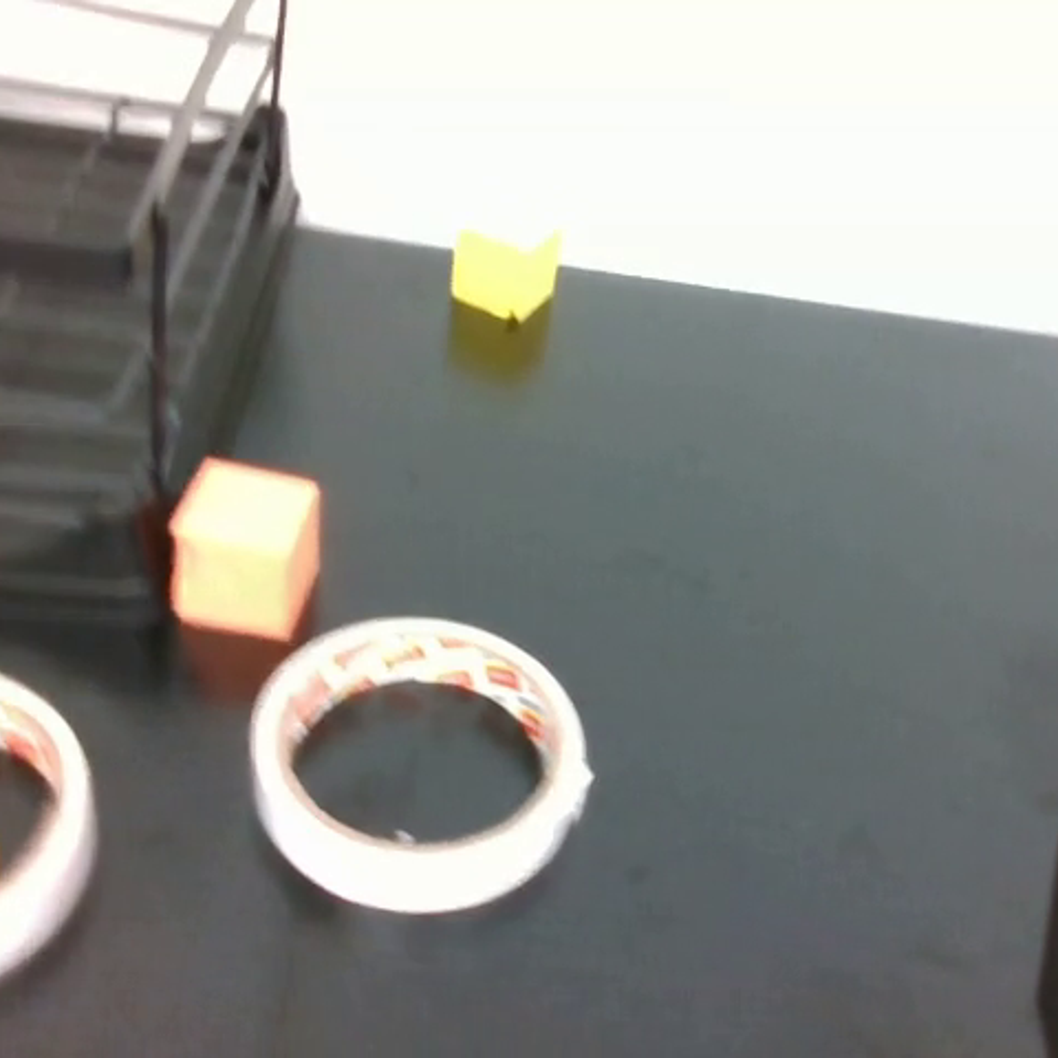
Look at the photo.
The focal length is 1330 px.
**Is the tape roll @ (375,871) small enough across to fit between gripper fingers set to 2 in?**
no

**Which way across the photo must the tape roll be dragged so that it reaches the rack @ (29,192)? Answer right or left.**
left

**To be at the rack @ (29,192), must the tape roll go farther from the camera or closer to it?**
farther

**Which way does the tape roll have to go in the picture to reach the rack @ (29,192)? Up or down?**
up

